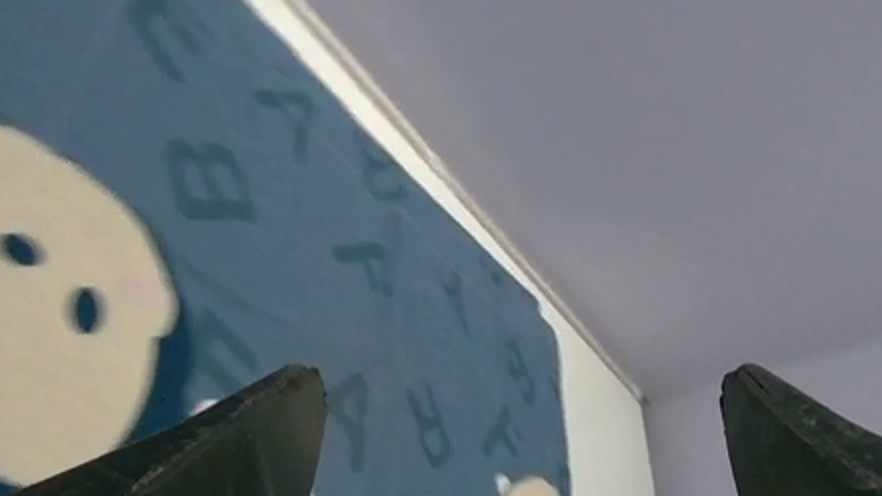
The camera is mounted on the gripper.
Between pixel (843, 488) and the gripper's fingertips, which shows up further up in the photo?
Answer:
the gripper's fingertips
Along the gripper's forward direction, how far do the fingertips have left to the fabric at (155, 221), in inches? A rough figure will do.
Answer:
7 in
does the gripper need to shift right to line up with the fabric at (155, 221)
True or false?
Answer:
false
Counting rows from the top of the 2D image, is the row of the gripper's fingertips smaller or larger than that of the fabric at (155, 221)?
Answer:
larger
